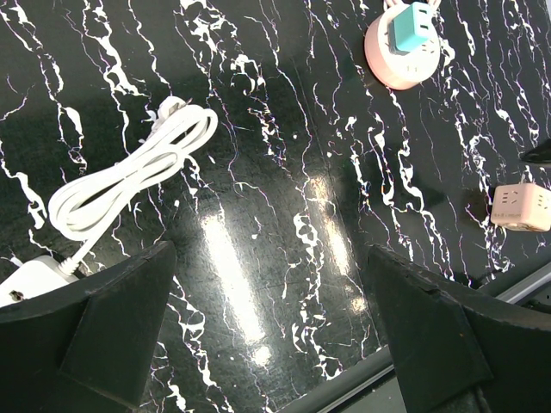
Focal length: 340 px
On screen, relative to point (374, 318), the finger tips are higher.
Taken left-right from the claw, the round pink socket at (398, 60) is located 15 centimetres to the right.
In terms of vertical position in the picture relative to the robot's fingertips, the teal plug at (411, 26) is further up.
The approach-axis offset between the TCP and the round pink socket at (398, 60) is 33 centimetres.
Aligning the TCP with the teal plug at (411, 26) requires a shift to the right.
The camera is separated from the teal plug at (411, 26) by 38 centimetres.
